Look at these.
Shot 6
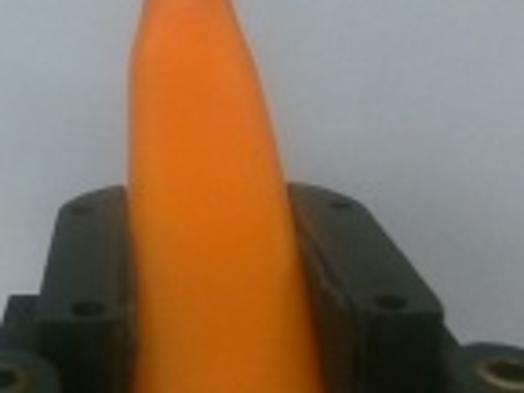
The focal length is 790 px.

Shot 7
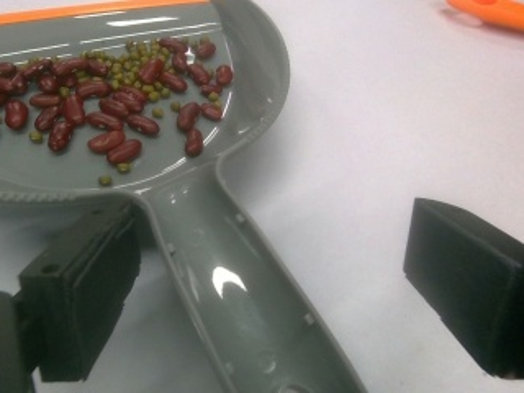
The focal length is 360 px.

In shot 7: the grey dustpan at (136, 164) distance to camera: 14.8 cm.
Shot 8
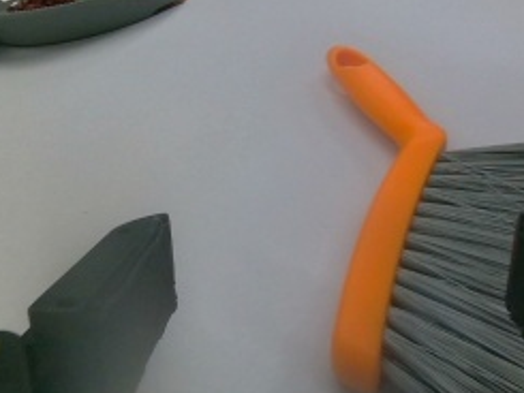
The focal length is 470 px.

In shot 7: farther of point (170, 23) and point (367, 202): Point (170, 23).
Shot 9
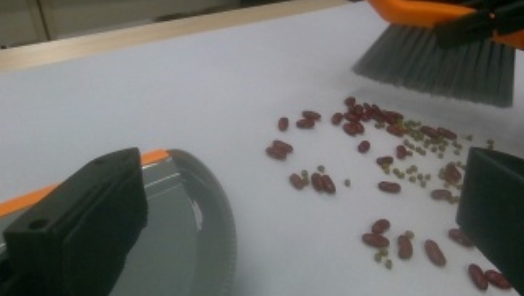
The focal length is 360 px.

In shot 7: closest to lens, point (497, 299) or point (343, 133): Point (497, 299).
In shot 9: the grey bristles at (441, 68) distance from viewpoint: 31.3 cm.
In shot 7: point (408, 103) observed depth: 21.8 cm.
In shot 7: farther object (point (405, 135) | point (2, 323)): Point (405, 135).
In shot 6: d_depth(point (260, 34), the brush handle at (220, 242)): 16.5 cm.
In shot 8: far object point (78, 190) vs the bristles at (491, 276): Point (78, 190).
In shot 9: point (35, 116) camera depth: 27.9 cm.
